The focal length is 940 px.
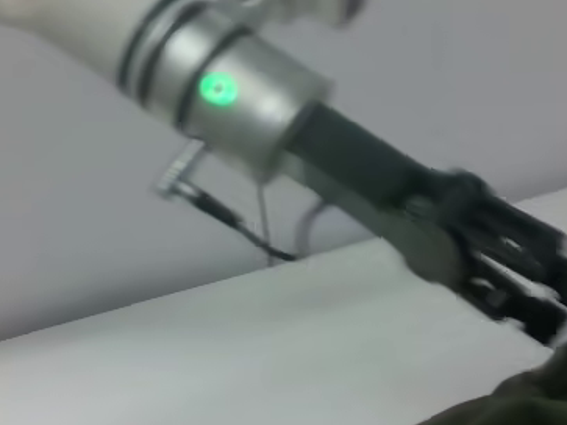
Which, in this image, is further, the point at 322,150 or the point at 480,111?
the point at 480,111

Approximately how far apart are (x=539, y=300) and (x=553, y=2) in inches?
21.86

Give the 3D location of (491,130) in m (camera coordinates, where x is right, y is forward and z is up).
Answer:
(0.212, 0.989, 0.084)

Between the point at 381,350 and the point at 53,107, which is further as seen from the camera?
the point at 53,107

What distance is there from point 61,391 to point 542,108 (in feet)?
1.899

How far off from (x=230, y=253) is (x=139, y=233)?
93mm

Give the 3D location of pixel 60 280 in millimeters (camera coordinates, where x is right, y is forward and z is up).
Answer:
(-209, 874, -63)

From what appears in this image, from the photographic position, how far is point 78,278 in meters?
0.880

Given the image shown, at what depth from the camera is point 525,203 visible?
3.249 feet

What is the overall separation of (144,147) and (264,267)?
0.566 feet

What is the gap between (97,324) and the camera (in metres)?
0.837

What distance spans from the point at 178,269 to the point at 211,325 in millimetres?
131

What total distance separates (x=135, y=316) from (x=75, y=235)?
9.8 centimetres

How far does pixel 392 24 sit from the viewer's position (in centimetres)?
92.4

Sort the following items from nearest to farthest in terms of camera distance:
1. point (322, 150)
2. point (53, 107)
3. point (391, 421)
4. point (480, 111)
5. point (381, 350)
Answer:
point (322, 150), point (391, 421), point (381, 350), point (53, 107), point (480, 111)

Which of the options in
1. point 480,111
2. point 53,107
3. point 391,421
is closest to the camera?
point 391,421

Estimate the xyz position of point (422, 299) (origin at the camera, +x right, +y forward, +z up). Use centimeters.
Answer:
(11.4, 78.1, -7.1)

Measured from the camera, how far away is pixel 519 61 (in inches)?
38.59

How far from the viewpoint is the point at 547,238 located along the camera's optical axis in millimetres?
498

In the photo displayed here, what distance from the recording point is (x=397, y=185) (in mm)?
509

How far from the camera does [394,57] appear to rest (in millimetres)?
933

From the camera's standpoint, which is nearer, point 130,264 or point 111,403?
point 111,403

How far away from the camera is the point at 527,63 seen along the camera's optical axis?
3.229 ft
